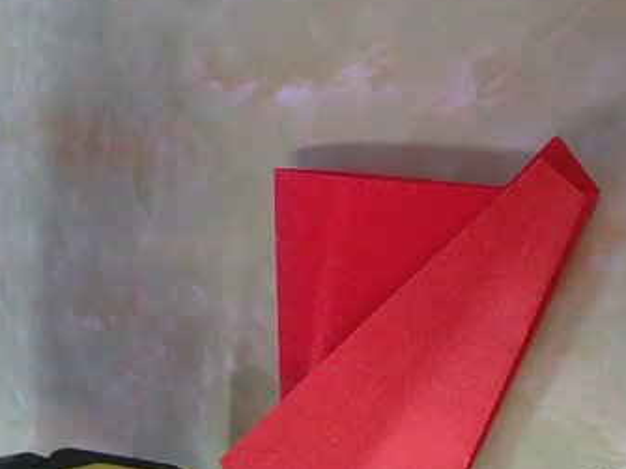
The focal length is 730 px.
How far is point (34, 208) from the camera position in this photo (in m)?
0.33

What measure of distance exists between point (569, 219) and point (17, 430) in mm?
337

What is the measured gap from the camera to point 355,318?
0.17 m

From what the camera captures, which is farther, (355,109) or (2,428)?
(2,428)

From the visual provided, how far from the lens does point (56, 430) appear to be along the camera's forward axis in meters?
0.34

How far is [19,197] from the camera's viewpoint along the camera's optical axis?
341mm

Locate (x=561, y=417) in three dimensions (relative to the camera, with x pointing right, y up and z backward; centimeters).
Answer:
(4.6, -3.4, -13.1)

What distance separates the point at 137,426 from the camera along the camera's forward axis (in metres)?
0.27

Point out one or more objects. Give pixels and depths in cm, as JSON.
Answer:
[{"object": "paper plane", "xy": [402, 354], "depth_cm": 15.1}]

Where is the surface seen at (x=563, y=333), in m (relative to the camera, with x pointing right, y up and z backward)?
(0.046, -0.018, -0.129)

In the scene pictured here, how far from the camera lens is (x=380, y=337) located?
15.4 centimetres

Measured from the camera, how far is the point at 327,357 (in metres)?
0.17

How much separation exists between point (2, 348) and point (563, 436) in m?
0.32

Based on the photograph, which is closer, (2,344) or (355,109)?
(355,109)

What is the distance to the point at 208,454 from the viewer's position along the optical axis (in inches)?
9.28

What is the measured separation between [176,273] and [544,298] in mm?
138

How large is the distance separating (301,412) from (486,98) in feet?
0.28

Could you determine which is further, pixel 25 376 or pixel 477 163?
pixel 25 376
